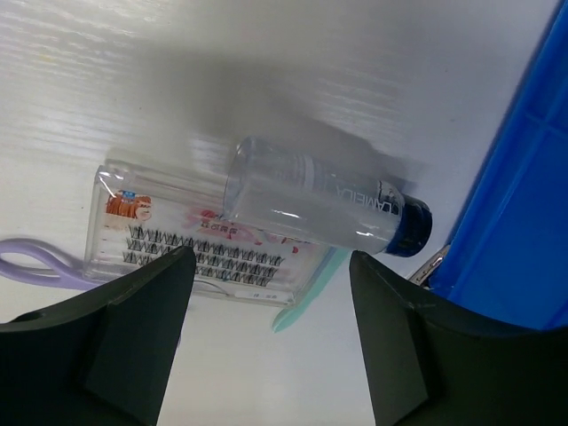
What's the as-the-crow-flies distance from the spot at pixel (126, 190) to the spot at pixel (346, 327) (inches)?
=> 7.0 inches.
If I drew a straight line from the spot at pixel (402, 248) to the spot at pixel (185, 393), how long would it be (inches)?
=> 8.7 inches.
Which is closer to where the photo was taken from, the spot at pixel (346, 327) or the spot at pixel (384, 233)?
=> The spot at pixel (384, 233).
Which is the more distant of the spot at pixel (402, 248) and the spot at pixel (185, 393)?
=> The spot at pixel (185, 393).
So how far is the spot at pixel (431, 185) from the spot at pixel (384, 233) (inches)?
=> 1.9 inches.
